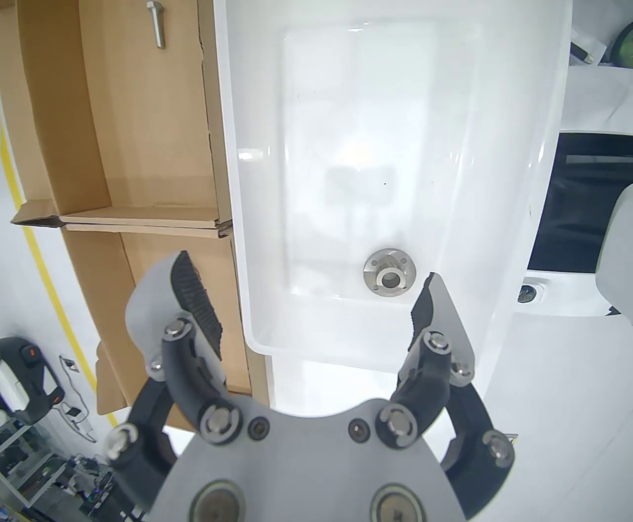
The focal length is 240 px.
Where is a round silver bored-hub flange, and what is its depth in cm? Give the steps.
Position in the image: (389, 271)
Opposite edges: (363, 272), (415, 272)
Size in the image = 415 - 363 = 52 px
True size ≈ 5.4 cm
Depth = focal length × true size / size in the image = 240 × 5.4 / 52 = 24.9 cm
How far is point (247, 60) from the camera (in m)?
0.216
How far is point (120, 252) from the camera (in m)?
0.328
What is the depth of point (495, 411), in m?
1.082
